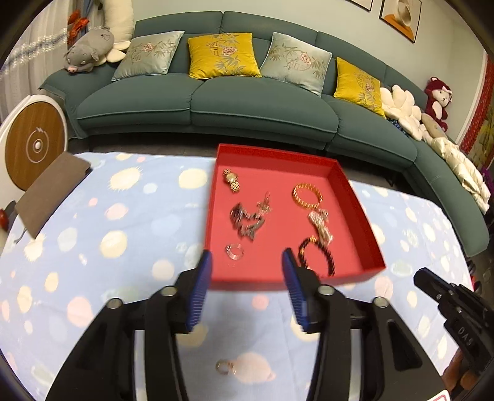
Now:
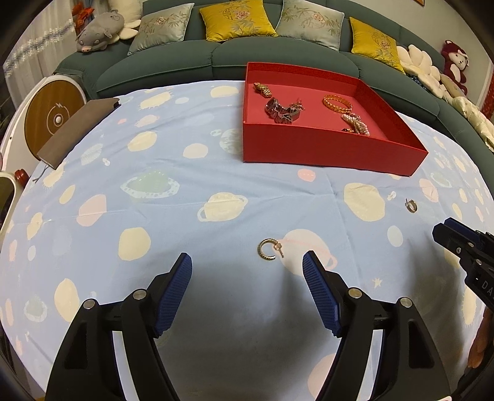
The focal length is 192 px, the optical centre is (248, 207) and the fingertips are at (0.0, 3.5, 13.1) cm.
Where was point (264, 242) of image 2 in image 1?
[219, 362]
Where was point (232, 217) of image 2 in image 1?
[195, 345]
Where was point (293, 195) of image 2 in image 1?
[246, 323]
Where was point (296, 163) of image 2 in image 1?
[252, 290]
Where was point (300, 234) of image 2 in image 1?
[249, 356]
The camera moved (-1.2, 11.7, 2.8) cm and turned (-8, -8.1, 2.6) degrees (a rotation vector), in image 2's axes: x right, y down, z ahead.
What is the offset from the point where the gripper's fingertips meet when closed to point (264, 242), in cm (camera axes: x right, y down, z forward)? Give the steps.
Same point in image 1: (219, 362)
Lens distortion: too large to triangulate
Depth by eye ≈ 15.1 cm
Right of the camera = (x − centre x) × depth / focal length = (264 − 248) × 15.1 / 192 = 1.3 cm
Down from the camera = (y − centre y) × depth / focal length = (242 − 207) × 15.1 / 192 = 2.8 cm
Offset = (right, down, depth) − fingertips = (1.3, 2.8, 15.1) − (0.0, 3.5, 13.1) = (1.3, -0.7, 2.0) cm
Between the fingers? no
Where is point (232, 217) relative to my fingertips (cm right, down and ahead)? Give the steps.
Same point in image 1: (195, 345)
Lens distortion: too large to triangulate
Depth by eye ≈ 16.3 cm
Right of the camera = (x − centre x) × depth / focal length = (232 − 248) × 16.3 / 192 = -1.4 cm
Down from the camera = (y − centre y) × depth / focal length = (217 − 207) × 16.3 / 192 = 0.8 cm
Offset = (right, down, depth) − fingertips = (-1.4, 0.8, 16.3) − (0.0, 3.5, 13.1) = (-1.4, -2.7, 3.2) cm
Between the fingers? no
